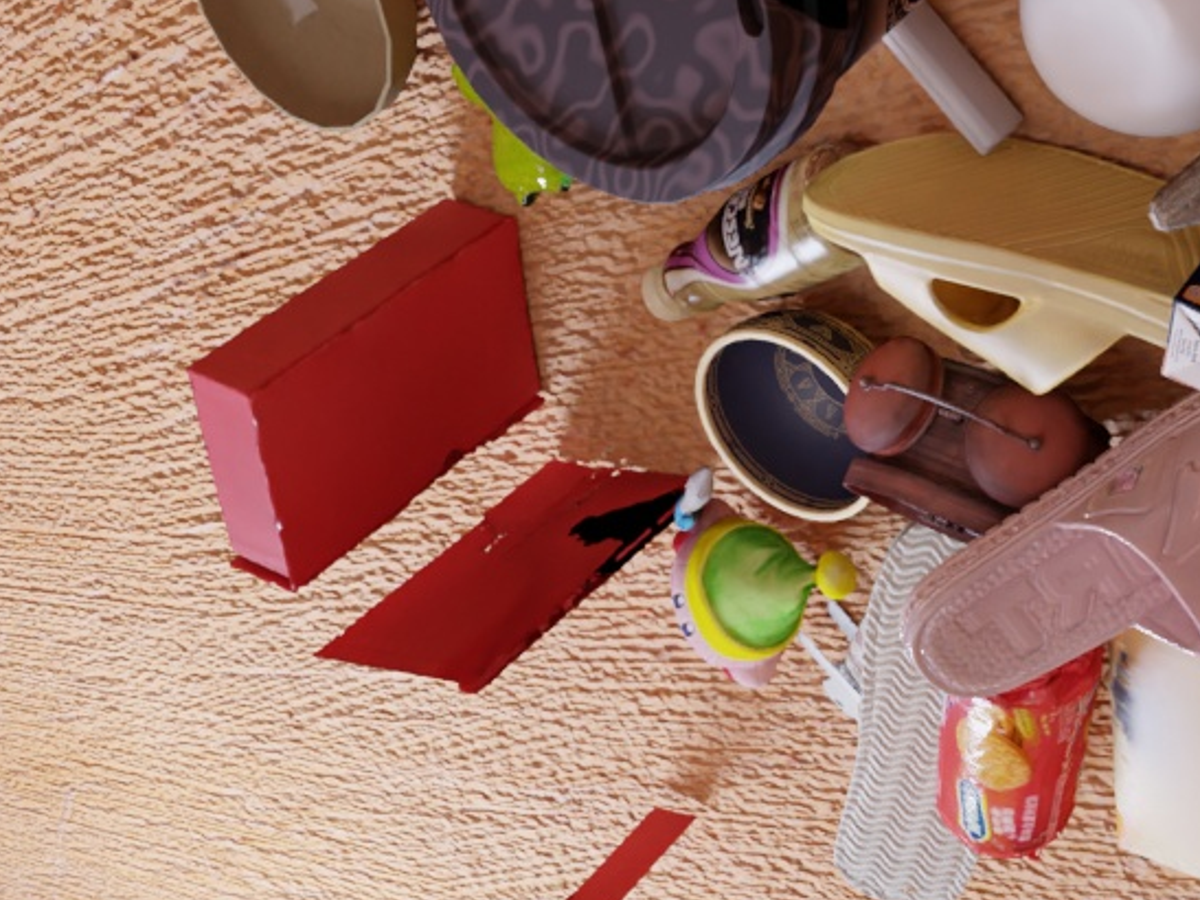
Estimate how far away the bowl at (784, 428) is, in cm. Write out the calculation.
Edge pixels: (798, 308), (798, 518)
True size ≈ 10.8 cm
Apparent size = 518 - 308 = 210 px
Focal length ≈ 2010 px
Distance from the camera = focal length * true size / apparent size = 2010 * 10.8 / 210 = 103.4 cm
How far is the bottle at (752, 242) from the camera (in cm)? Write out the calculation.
Edge pixels: (648, 309), (862, 146)
True size ≈ 13.4 cm
Apparent size = sqrt((862 - 648)^2 + (309 - 146)^2) = 269 px
Distance from the camera = focal length * true size / apparent size = 2010 * 13.4 / 269 = 100.1 cm
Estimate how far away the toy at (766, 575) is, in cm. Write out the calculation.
Edge pixels: (684, 486), (855, 592)
True size ≈ 11.0 cm
Apparent size = sqrt((855 - 684)^2 + (592 - 486)^2) = 201 px
Distance from the camera = focal length * true size / apparent size = 2010 * 11.0 / 201 = 110.0 cm
